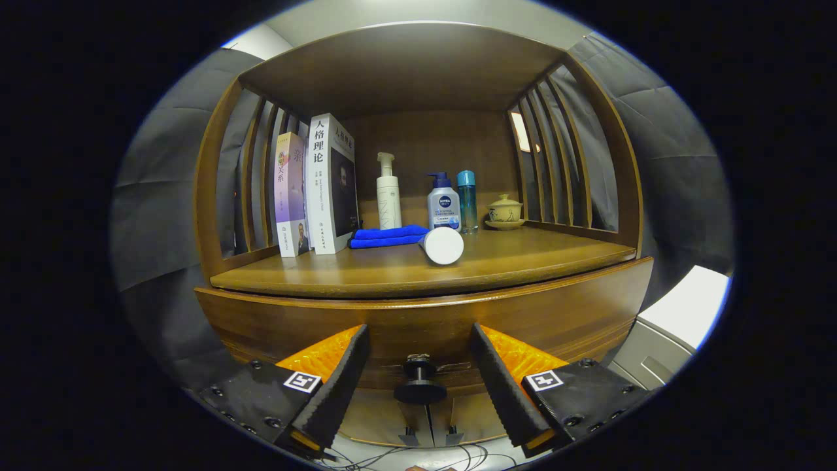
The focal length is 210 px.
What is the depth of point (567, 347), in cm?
14.6
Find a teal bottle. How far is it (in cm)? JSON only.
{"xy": [466, 184], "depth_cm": 39.0}
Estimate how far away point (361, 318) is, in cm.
13.6
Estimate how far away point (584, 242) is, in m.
0.237
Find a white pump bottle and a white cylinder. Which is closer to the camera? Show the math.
White pump bottle: at (388, 182), depth ≈ 38.6 cm
White cylinder: at (443, 244), depth ≈ 20.0 cm
Depths: 20.0 < 38.6
Answer: white cylinder
